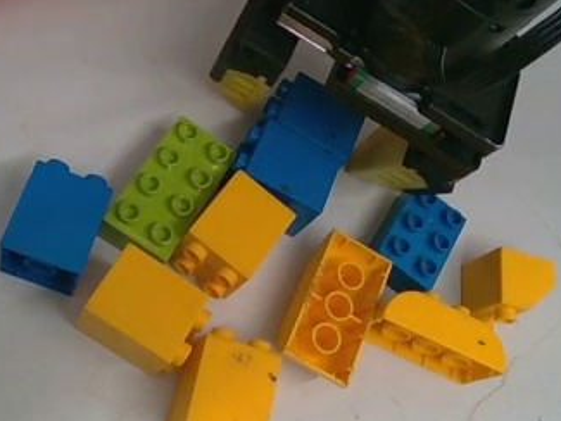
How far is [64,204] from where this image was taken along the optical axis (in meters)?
0.25

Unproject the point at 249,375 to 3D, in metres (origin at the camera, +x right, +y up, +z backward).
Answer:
(-0.012, -0.063, -0.257)

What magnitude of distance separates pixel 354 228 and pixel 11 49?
0.18 m

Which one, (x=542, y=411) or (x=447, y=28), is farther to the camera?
(x=542, y=411)

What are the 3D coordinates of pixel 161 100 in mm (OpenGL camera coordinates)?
(-57, 52, -324)

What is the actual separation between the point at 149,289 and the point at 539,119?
0.907 ft

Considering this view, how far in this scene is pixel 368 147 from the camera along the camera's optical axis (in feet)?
1.12

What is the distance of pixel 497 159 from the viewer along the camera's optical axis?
39.5 centimetres

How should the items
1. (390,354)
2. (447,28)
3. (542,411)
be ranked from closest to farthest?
1. (447,28)
2. (390,354)
3. (542,411)

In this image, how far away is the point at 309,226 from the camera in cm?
33.0

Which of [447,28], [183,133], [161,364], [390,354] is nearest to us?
[447,28]

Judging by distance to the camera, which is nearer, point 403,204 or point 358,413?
point 358,413

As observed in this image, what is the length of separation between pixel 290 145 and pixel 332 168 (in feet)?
0.07

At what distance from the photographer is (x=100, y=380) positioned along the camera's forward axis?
264 millimetres

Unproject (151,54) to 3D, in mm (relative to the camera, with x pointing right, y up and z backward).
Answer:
(-64, 77, -332)

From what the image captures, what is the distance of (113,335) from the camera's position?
0.25 metres

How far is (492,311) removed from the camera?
0.33m

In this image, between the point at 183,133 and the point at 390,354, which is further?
the point at 390,354

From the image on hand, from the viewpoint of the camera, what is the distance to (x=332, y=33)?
25.5 centimetres

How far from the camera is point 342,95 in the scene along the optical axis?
0.27 meters

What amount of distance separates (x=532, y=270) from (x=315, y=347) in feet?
0.40

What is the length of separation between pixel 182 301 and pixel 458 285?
15.9cm

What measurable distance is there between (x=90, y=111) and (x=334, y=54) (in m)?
0.12
